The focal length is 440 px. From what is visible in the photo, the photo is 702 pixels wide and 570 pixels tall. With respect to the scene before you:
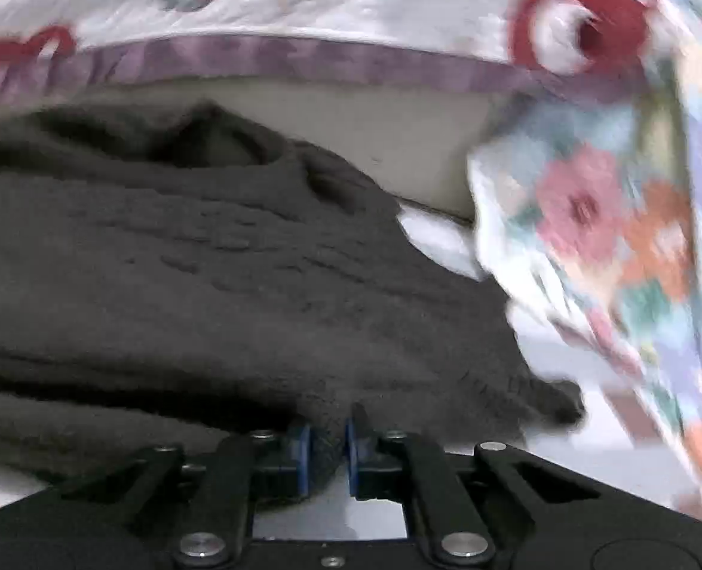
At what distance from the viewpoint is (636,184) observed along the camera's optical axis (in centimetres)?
51.9

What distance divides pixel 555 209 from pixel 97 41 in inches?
23.90

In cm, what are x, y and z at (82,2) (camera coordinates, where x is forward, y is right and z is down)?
(35.3, -29.1, -32.3)

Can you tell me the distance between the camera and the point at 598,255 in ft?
1.822

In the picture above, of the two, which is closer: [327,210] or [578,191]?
[327,210]

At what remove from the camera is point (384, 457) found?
9.5cm

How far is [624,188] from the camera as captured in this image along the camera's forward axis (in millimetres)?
525

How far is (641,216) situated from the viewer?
527mm

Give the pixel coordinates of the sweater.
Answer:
(168,284)

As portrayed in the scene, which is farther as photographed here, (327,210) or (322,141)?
(322,141)

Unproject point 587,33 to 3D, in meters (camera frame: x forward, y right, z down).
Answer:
(0.419, 0.285, -0.307)

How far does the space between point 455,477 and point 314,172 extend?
0.387 m

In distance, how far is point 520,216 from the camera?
56.0cm

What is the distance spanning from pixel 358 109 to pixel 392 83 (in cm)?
5.1

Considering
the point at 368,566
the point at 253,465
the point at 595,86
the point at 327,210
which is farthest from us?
the point at 595,86

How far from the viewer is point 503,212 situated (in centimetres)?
54.8

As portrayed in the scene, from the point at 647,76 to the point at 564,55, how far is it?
157mm

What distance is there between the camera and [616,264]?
0.543 meters
